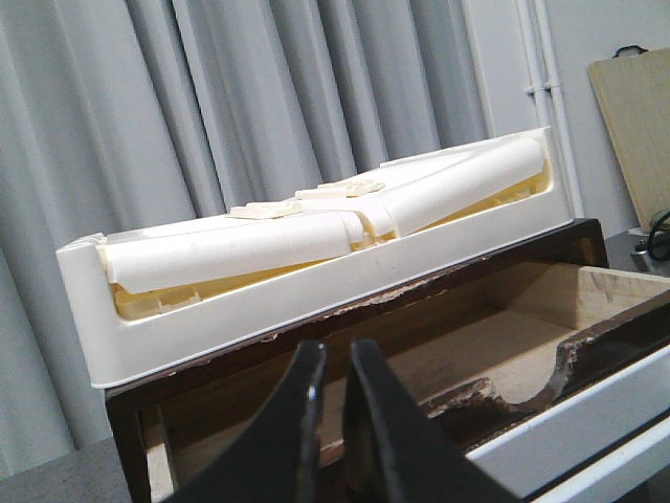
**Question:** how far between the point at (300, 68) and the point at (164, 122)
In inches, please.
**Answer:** 9.5 in.

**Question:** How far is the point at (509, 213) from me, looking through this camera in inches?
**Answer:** 13.8 in.

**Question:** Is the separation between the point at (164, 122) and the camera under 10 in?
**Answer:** No.

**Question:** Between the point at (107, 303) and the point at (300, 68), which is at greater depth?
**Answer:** The point at (300, 68).

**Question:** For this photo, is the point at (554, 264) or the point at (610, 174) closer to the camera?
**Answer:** The point at (554, 264).

